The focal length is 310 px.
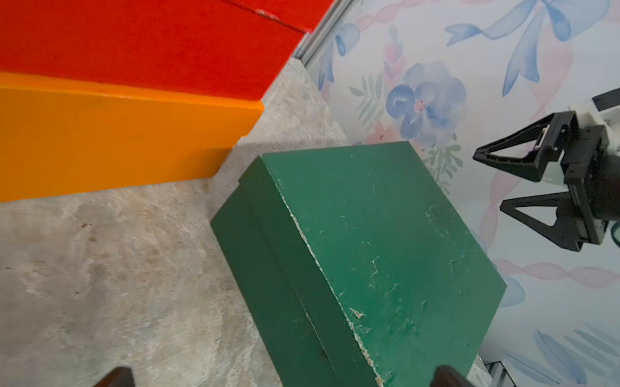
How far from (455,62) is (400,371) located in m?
0.520

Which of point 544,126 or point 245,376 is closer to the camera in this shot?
point 245,376

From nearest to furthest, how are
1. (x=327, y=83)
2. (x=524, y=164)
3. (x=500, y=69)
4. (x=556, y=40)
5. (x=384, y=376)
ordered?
(x=384, y=376) → (x=524, y=164) → (x=556, y=40) → (x=500, y=69) → (x=327, y=83)

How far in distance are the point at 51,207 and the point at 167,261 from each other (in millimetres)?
105

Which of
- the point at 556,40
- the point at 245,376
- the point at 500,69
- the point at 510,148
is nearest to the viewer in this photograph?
the point at 245,376

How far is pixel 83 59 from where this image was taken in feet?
0.588

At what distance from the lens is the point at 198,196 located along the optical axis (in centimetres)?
35.1

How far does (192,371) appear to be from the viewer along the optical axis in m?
0.256

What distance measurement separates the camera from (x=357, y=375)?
9.46 inches

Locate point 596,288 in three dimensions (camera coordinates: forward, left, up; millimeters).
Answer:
(500, -426, -134)

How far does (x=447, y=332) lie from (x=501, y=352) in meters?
0.376

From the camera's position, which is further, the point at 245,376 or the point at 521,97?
the point at 521,97

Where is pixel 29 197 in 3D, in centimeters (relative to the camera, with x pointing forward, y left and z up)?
(23.6, 23.0, -0.3)

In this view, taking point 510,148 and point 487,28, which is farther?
point 487,28

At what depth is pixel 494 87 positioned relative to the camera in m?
0.553

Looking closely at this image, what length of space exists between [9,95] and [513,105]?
0.628 m

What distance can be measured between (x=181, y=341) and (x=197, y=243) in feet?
0.307

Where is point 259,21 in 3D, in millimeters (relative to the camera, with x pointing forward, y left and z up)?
(226, 38, 116)

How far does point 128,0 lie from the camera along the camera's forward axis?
6.56 inches

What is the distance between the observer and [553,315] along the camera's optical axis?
0.535 m

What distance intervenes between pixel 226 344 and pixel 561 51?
59.3cm

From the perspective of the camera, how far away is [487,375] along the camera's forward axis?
55.0 centimetres

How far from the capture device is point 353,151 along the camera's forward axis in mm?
385
